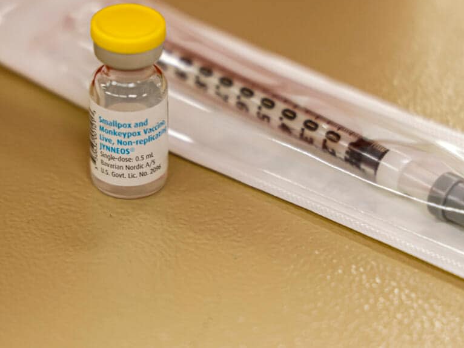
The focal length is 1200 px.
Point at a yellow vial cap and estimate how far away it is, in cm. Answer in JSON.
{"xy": [128, 28], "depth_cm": 23.1}
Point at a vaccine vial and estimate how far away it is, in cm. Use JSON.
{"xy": [128, 103], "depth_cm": 24.3}
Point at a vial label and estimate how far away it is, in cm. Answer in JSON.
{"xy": [129, 144], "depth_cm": 23.9}
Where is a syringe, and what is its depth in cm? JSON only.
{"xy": [375, 160], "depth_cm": 25.4}
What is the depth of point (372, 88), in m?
0.289
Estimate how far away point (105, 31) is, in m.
0.229
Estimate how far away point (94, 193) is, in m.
0.251
